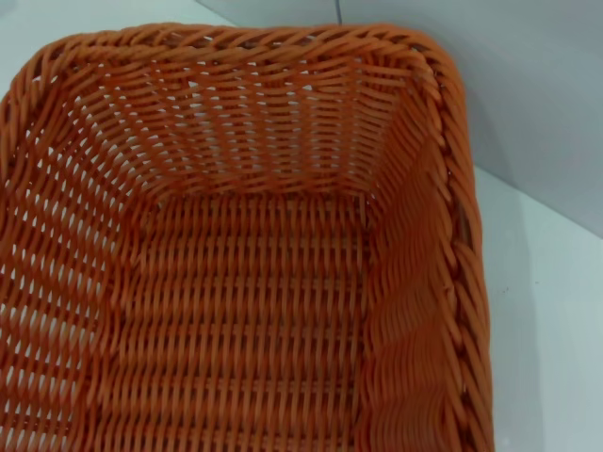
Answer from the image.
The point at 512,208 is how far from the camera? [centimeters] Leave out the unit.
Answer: 33.3
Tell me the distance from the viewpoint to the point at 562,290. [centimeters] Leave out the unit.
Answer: 30.9
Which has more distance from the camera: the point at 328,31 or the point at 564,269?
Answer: point at 564,269
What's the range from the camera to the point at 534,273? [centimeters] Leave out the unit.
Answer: 31.5
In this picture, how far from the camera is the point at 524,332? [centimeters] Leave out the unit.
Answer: 30.2
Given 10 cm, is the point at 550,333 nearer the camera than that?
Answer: No.
